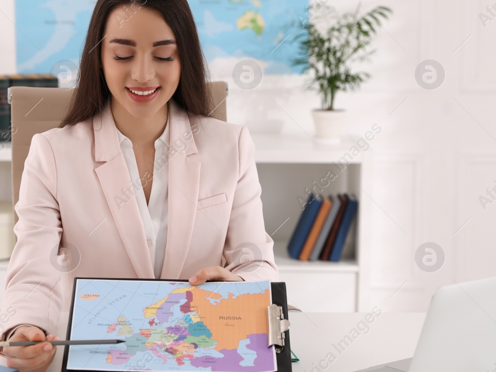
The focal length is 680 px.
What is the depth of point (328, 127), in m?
2.88
